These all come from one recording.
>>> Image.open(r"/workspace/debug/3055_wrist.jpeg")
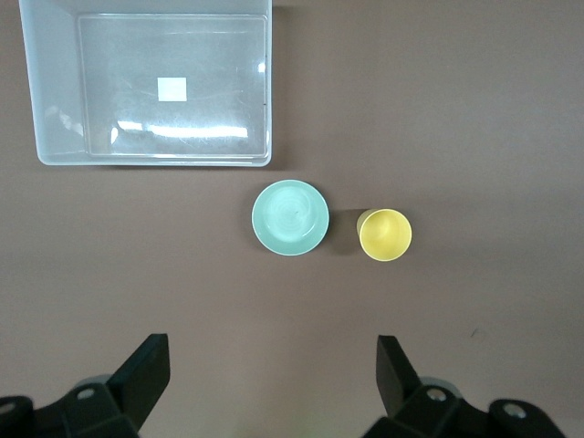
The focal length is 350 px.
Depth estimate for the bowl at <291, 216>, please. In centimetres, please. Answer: The camera's distance to the bowl at <291, 216> comes out to 59.4 cm.
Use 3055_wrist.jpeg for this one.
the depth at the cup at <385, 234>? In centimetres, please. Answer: The range from the camera to the cup at <385, 234> is 58.1 cm.
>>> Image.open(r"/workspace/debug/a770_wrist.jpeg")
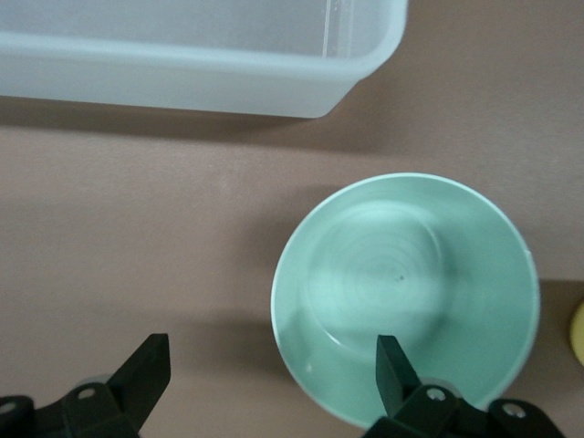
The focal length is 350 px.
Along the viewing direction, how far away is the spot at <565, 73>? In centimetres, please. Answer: From the lens, the spot at <565, 73> is about 19.2 cm away.
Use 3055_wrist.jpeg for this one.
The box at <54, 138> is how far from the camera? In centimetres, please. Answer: The distance from the camera to the box at <54, 138> is 50.2 cm.
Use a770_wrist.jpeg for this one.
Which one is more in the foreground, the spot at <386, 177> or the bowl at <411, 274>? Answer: Looking at the spot at <386, 177> and the bowl at <411, 274>, the camera sits closer to the spot at <386, 177>.
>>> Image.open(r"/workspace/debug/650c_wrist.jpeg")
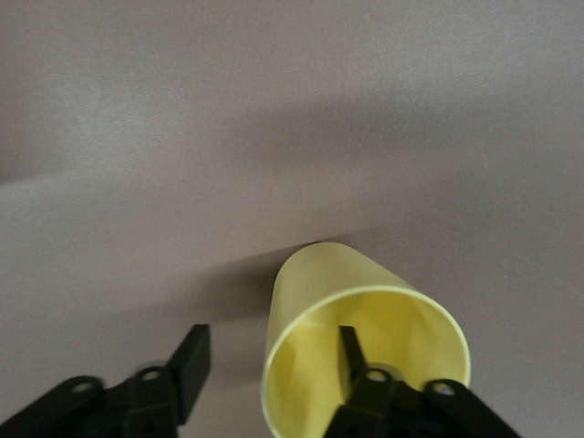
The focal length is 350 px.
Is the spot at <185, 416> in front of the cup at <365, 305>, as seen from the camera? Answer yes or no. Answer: yes
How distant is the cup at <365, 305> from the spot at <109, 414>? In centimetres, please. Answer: The distance of the spot at <109, 414> from the cup at <365, 305> is about 13.8 cm.
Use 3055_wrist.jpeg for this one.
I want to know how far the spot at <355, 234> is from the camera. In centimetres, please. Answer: The range from the camera to the spot at <355, 234> is 59.9 cm.
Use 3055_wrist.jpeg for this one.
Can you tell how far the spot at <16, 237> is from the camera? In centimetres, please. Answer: Measured from the camera, the spot at <16, 237> is 59.7 cm away.
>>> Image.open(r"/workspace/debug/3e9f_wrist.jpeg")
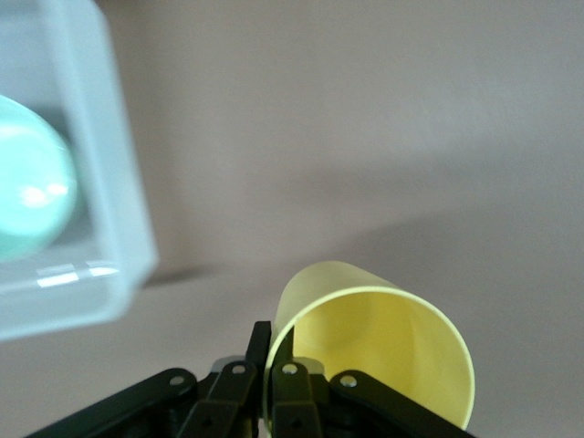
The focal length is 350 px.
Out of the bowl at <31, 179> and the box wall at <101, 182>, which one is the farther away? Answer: Of the bowl at <31, 179> and the box wall at <101, 182>, the one with the larger depth is the bowl.
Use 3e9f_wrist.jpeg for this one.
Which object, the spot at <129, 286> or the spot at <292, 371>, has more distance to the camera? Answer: Of the spot at <129, 286> and the spot at <292, 371>, the one with the larger depth is the spot at <129, 286>.
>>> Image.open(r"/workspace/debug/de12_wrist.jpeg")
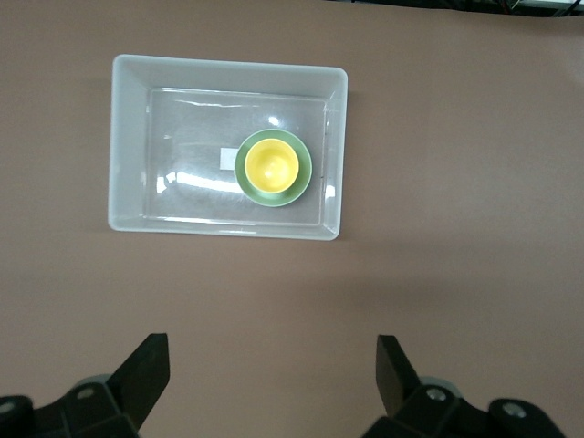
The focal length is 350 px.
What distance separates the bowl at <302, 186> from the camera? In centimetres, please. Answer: The depth of the bowl at <302, 186> is 55.4 cm.
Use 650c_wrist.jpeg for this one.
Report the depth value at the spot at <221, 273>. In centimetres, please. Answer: From the lens, the spot at <221, 273> is about 19.3 cm away.
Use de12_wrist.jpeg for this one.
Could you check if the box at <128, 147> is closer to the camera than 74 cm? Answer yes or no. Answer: yes
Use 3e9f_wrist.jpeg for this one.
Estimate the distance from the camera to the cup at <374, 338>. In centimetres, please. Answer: The range from the camera to the cup at <374, 338> is 21.3 cm.
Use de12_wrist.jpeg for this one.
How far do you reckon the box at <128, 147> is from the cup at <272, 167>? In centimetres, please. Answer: Measured in 3D, the distance from the box at <128, 147> to the cup at <272, 167> is 21.4 cm.
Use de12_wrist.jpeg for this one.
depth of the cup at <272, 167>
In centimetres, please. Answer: The picture puts the cup at <272, 167> at a depth of 54.5 cm.
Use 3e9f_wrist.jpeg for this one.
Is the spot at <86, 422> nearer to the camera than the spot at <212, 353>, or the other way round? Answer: Of the spot at <212, 353> and the spot at <86, 422>, nearest the camera position is the spot at <86, 422>.
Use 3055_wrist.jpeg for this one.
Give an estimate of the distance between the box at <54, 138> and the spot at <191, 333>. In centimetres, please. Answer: Straight-line distance, the box at <54, 138> to the spot at <191, 333>: 37.8 cm.
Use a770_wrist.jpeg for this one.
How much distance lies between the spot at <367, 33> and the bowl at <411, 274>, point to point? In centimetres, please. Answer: The straight-line distance between the spot at <367, 33> and the bowl at <411, 274> is 13.0 cm.
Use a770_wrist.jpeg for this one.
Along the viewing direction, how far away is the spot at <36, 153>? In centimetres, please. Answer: Along the camera's viewing axis, the spot at <36, 153> is 19.6 cm out.
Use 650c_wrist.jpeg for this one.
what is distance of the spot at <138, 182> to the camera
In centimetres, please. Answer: The spot at <138, 182> has a depth from the camera of 17.7 cm.
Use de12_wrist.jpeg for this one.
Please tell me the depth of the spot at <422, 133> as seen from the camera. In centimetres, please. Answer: The camera sees the spot at <422, 133> at a depth of 59.5 cm.
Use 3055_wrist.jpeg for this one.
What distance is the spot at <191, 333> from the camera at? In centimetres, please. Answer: Looking through the camera, the spot at <191, 333> is about 62.8 cm away.
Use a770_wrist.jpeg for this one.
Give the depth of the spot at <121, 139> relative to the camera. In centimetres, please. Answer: Along the camera's viewing axis, the spot at <121, 139> is 19.6 cm out.
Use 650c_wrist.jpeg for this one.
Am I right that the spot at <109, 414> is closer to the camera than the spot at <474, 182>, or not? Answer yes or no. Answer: yes
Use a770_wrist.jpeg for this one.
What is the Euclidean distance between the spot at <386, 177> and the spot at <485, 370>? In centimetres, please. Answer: The distance from the spot at <386, 177> to the spot at <485, 370> is 10.7 cm.
